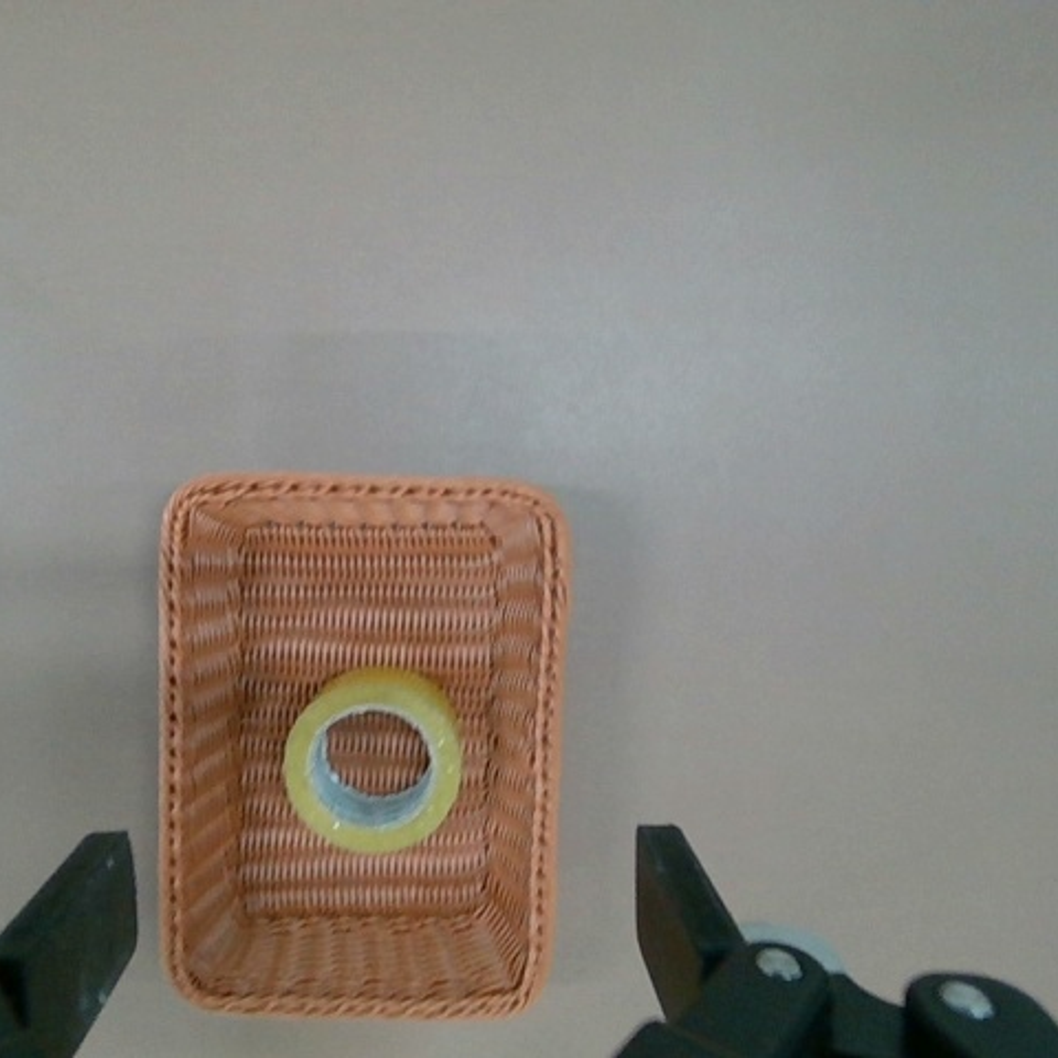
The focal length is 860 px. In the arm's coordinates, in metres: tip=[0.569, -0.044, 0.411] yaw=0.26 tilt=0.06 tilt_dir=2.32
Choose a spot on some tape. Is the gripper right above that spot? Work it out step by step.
Tape: pixel (375, 757)
Going straight down, the gripper lands at: (436, 581)
Offset right in the picture: about -0.044 m
Offset up in the picture: about -0.121 m
Picture right, in the arm's axes = (cos(yaw), sin(yaw)) = (cos(0.26), sin(0.26)) = (0.966, 0.257)
Picture up, in the arm's axes = (-sin(yaw), cos(yaw)) = (-0.257, 0.966)
Move = offset right * picture right + offset up * picture up = -0.044 * (0.966, 0.257) + (-0.121) * (-0.257, 0.966) = (-0.011, -0.128) m
Goal = tip + move = (0.569, -0.044) + (-0.011, -0.128) = (0.558, -0.172) m
Distance to move = sqrt((-0.011)^2 + (-0.128)^2) = 0.128 m
Lined up (within 0.02 m)? 0.128 >= 0.02, so no
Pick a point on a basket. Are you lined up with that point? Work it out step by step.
Basket: pixel (206, 748)
Going straight down, the gripper lands at: (436, 581)
Offset right in the picture: about -0.150 m
Offset up in the picture: about -0.104 m
Picture right, in the arm's axes = (cos(yaw), sin(yaw)) = (cos(0.26), sin(0.26)) = (0.966, 0.257)
Picture up, in the arm's axes = (-sin(yaw), cos(yaw)) = (-0.257, 0.966)
Move = offset right * picture right + offset up * picture up = -0.150 * (0.966, 0.257) + (-0.104) * (-0.257, 0.966) = (-0.118, -0.139) m
Goal = tip + move = (0.569, -0.044) + (-0.118, -0.139) = (0.451, -0.183) m
Distance to move = sqrt((-0.118)^2 + (-0.139)^2) = 0.182 m
Lined up (within 0.02 m)? 0.182 >= 0.02, so no
